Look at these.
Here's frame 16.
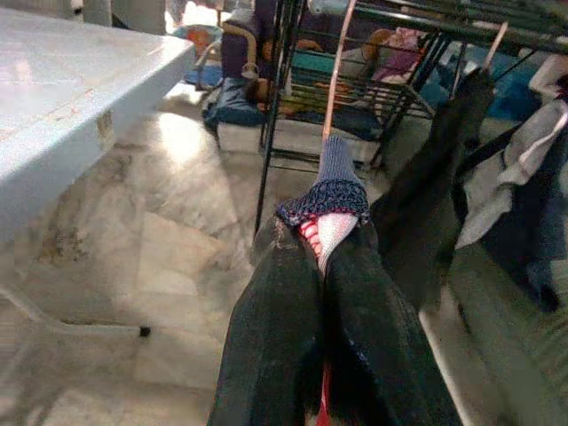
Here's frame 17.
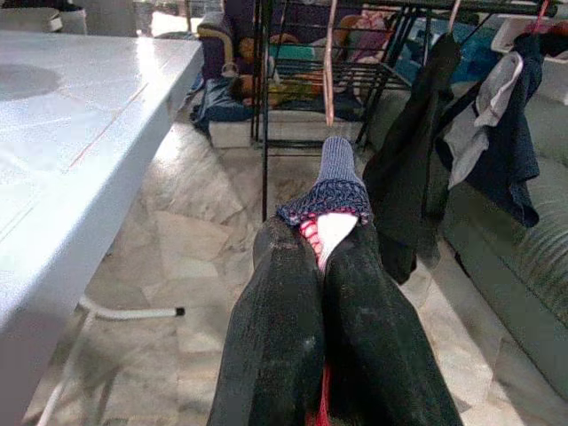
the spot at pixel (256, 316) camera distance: 0.061 m
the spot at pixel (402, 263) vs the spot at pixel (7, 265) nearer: the spot at pixel (7, 265)
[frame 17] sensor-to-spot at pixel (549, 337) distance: 0.827 m
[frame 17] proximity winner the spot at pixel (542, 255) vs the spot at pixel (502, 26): the spot at pixel (542, 255)
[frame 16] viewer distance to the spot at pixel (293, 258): 0.073 m
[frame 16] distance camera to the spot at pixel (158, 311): 0.965 m
